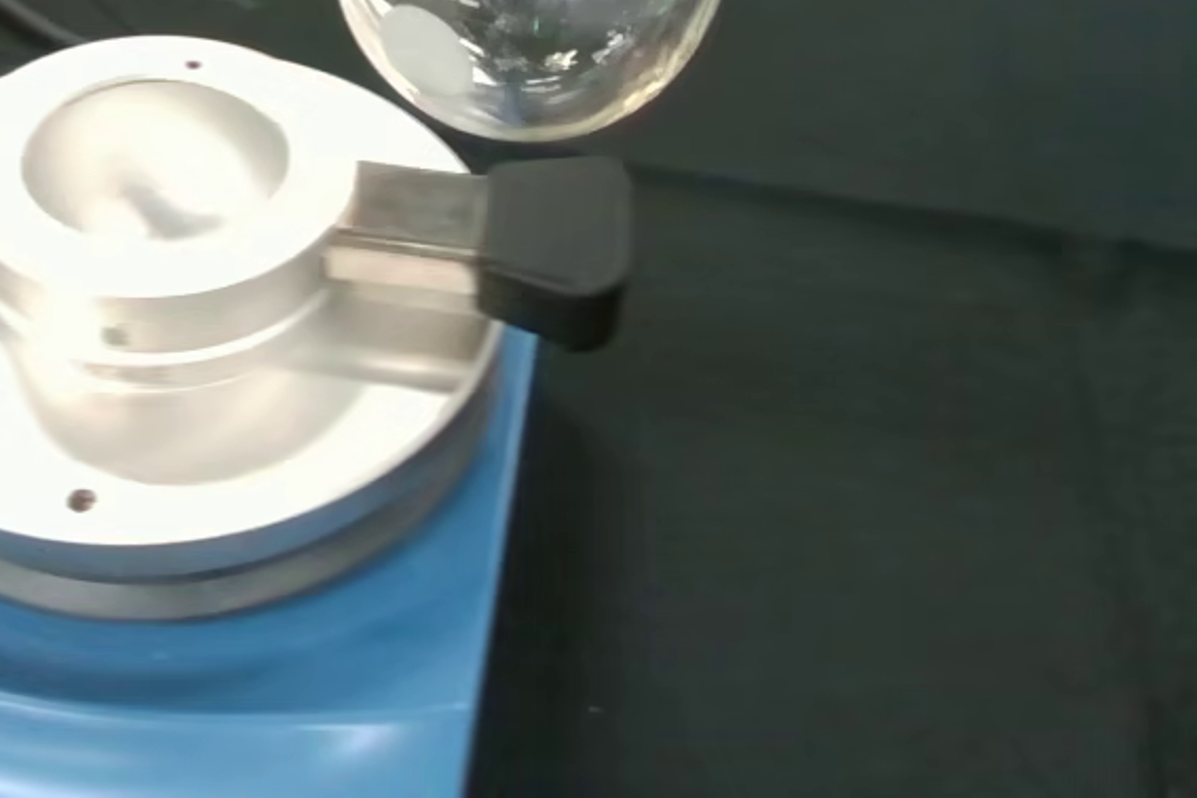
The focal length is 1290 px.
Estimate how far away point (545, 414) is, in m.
0.373
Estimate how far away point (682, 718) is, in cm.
31.5
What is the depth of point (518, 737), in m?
0.307
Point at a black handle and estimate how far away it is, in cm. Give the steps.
Pixel: (556, 248)
Opposite edges: (482, 243), (631, 258)
Apparent size = √((631 - 482)² + (258 - 243)²) = 150 px
Actual size ≈ 3.0 cm
Distance from the camera = focal length × actual size / apparent size = 1290 × 3.0 / 150 = 25.8 cm
